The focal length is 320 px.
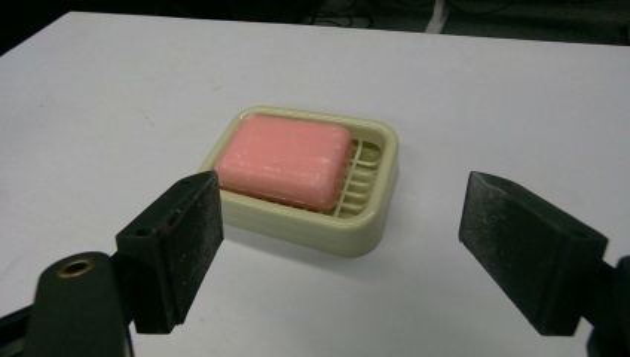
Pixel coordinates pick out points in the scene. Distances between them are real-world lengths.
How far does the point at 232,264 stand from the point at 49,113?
0.968ft

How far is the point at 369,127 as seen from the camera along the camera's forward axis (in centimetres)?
21.4

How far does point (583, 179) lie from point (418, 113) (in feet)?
0.38

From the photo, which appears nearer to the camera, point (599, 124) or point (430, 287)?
point (430, 287)

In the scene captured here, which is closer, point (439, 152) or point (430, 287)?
point (430, 287)

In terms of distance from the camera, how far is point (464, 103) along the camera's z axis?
0.844ft

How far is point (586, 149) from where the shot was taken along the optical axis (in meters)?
0.21

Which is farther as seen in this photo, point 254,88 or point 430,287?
point 254,88

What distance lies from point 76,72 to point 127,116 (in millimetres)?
140

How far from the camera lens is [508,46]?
0.955ft

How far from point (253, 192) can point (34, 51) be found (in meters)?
0.45

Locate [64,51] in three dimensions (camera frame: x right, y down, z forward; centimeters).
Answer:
(-33.0, -16.7, 42.3)

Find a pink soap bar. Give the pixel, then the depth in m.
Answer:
(287,159), 0.190 m

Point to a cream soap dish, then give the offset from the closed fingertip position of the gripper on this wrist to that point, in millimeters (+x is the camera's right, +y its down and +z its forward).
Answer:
[372,229], offset (23, 22, 69)

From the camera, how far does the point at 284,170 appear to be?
7.33 inches

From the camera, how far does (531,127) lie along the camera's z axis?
0.23 m

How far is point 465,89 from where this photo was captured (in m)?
0.27

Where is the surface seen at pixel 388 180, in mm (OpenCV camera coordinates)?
(43, 1, 189)

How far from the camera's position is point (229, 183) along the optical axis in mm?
198
